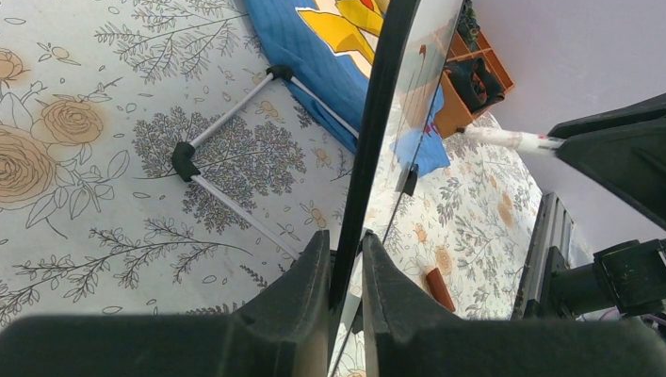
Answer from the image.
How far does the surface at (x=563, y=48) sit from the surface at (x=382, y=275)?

80.1 cm

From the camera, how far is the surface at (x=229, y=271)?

24.2 cm

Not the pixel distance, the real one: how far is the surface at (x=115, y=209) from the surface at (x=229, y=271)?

7.0 cm

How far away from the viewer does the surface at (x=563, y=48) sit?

72.3 cm

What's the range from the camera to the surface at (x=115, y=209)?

21.4 cm

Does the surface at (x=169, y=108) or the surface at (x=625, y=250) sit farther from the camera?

the surface at (x=625, y=250)

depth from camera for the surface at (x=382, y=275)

9.9 cm

